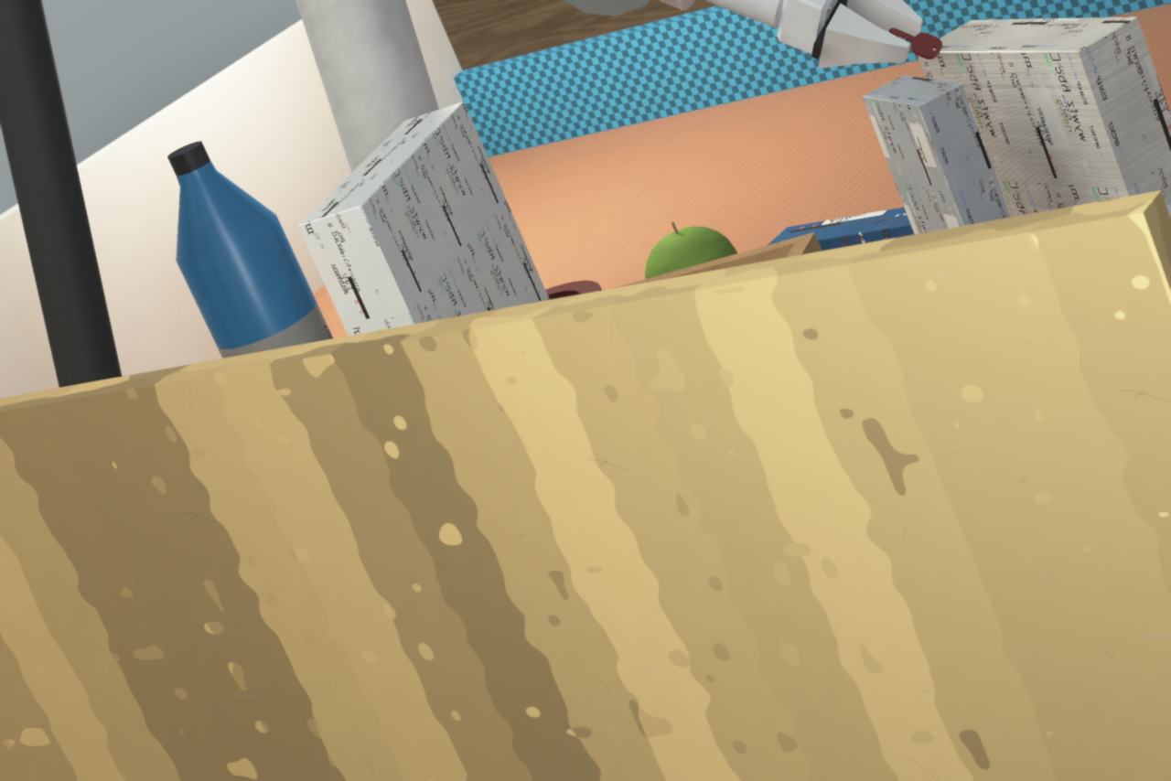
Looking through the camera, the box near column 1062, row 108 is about 194 cm away.
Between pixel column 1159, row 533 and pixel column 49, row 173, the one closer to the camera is pixel column 1159, row 533.
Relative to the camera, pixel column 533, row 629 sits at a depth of 131 cm.
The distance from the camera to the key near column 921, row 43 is 199 cm.
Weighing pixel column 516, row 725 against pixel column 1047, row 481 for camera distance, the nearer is pixel column 1047, row 481.
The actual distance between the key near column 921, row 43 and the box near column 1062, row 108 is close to 12 cm.
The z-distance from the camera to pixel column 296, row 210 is 283 cm.
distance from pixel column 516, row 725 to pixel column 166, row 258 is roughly 142 cm
